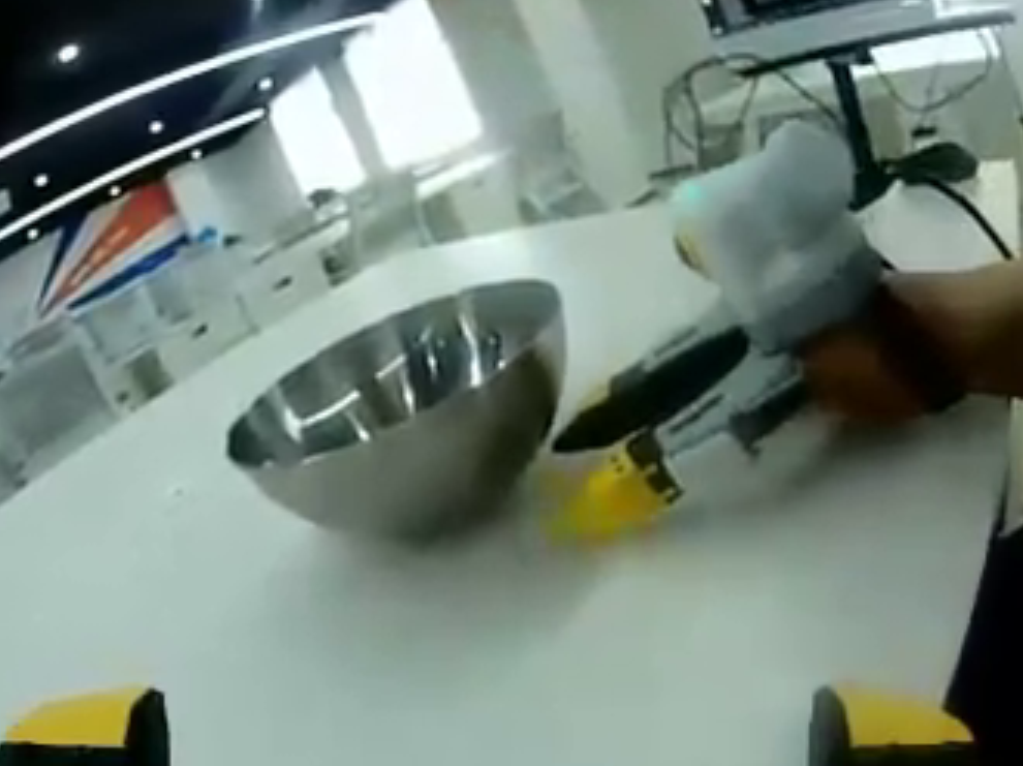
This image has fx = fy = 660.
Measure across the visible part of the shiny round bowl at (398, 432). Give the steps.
True size ≈ 15.4 cm
Edges: (275, 497), (563, 353)
Apparent size = √((563 - 275)² + (497 - 353)²) = 322 px
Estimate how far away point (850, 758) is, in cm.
7.4
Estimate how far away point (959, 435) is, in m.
0.249
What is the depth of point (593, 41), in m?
4.251
